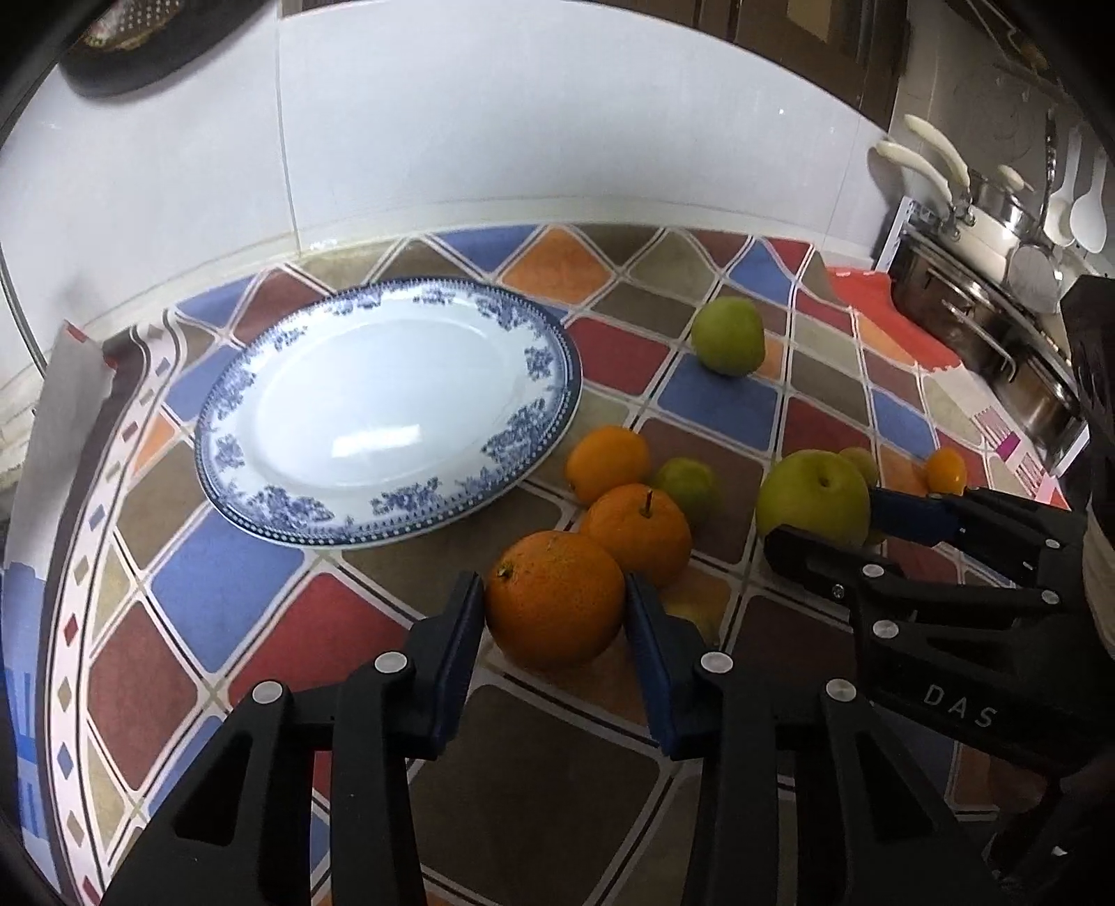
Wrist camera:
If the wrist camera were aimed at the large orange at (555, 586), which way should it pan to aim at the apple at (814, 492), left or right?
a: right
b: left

a

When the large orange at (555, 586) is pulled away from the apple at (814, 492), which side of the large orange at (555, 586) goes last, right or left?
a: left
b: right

b

